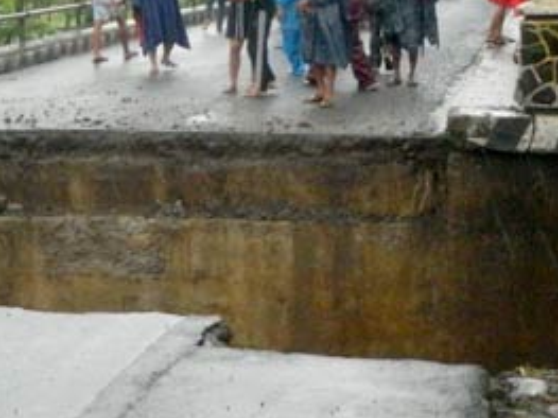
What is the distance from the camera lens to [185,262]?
8859 millimetres

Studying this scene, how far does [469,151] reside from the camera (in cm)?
854

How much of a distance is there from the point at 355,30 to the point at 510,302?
3826 mm

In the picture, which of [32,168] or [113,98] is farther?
[113,98]

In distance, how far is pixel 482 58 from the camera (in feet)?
46.8

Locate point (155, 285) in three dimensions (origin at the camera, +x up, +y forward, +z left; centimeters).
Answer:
(-48, 886, 78)

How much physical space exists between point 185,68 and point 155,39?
2.85 feet

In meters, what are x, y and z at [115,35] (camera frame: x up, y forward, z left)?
(2.34, 18.58, 2.20)

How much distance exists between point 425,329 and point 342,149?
48.6 inches

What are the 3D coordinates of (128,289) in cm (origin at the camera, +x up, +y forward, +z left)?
(-51, 886, 96)

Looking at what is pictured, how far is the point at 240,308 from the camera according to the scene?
888 centimetres

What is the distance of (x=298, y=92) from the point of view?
1177 cm

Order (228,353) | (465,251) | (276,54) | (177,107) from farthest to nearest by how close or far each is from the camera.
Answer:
(276,54) → (177,107) → (465,251) → (228,353)

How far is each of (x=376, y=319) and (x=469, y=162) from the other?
3.78 ft

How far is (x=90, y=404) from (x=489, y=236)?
4796 mm

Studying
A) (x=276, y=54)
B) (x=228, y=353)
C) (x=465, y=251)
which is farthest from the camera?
(x=276, y=54)

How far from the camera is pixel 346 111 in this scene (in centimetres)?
1031

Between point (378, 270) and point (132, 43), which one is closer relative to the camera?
point (378, 270)

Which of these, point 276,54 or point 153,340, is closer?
point 153,340

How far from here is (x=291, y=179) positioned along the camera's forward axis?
28.9 feet

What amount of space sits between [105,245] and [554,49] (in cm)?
309

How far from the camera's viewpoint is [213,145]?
892 cm

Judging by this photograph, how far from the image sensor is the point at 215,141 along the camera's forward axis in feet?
29.2
